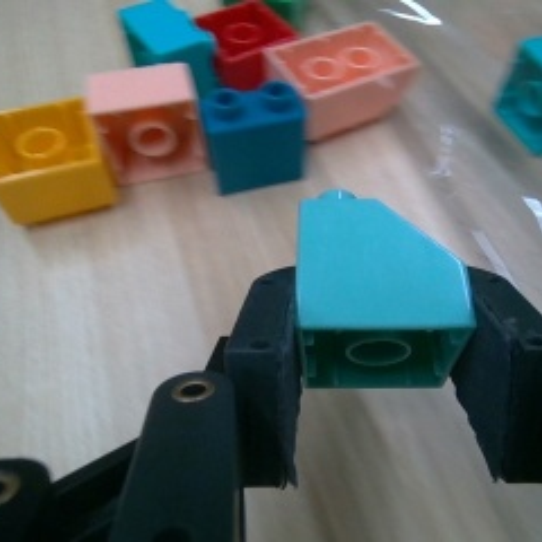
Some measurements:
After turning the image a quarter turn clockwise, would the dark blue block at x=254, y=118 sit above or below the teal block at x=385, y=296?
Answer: above
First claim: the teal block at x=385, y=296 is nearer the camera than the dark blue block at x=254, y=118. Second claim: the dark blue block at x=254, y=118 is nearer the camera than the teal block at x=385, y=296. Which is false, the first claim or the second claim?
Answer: the second claim
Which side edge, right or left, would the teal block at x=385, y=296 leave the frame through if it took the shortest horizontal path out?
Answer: right
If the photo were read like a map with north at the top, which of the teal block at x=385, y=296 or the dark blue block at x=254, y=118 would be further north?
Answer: the dark blue block
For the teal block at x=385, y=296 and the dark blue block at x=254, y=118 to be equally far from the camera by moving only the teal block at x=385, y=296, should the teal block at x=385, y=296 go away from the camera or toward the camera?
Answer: away from the camera
